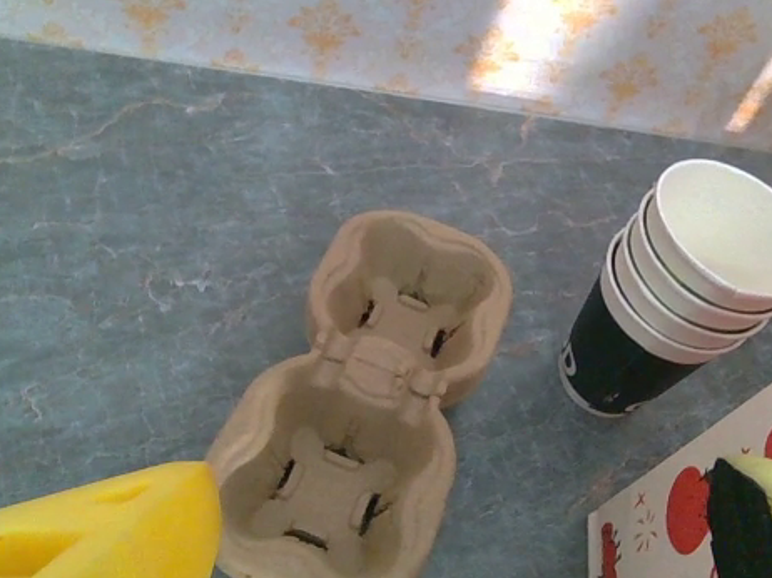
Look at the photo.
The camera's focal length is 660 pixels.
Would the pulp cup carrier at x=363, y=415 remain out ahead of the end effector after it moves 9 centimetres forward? yes
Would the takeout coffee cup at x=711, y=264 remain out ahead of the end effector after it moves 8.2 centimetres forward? yes
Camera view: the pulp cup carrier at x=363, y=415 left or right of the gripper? left
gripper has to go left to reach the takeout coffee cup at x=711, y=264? no
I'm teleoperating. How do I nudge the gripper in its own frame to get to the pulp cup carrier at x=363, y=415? 4.7 centimetres left, 14.3 centimetres down and 18.6 centimetres forward
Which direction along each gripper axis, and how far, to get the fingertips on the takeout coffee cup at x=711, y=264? 11.5 centimetres right, 6.6 centimetres down and 20.0 centimetres forward
